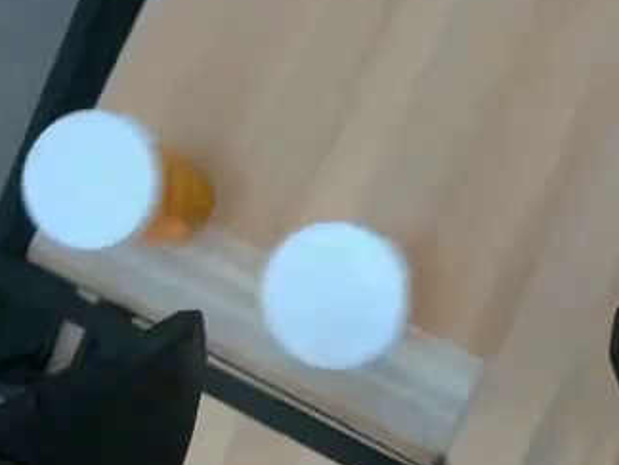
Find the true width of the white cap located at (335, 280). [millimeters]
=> 45 millimeters
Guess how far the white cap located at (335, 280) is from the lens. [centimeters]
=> 18.8 centimeters
